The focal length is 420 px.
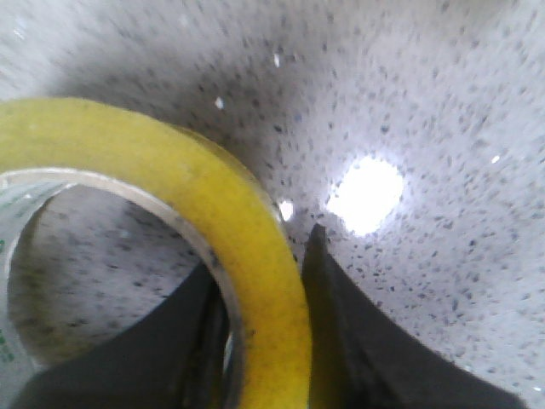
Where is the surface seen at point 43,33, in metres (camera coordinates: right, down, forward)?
(-0.079, -0.052, 0.145)

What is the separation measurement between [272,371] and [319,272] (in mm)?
27

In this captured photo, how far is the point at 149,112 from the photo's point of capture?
0.15 meters

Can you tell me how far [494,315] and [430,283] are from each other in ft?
0.08

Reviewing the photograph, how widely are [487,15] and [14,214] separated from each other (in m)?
0.17

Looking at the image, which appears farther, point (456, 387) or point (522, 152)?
point (522, 152)

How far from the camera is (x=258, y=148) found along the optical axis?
0.474 ft

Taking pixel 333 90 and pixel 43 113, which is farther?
pixel 333 90

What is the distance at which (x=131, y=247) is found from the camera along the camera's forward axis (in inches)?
5.88

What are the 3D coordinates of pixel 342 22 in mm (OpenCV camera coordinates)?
(23, -54, 140)

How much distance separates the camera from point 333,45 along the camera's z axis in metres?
0.14

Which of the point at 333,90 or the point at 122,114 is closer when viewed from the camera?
the point at 122,114

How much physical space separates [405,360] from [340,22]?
0.357 ft

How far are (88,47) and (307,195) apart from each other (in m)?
0.09

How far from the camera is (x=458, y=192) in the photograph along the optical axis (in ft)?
0.47

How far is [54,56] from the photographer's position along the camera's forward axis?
146 millimetres

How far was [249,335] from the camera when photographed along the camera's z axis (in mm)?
93

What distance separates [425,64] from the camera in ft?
0.46

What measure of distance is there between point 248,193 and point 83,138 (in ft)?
0.12

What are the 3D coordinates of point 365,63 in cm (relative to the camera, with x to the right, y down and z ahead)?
(3.1, -4.1, 14.1)

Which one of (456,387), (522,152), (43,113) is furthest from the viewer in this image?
(522,152)

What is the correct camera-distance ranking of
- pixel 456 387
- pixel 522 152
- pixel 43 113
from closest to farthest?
pixel 456 387
pixel 43 113
pixel 522 152

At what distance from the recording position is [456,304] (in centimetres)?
14.5
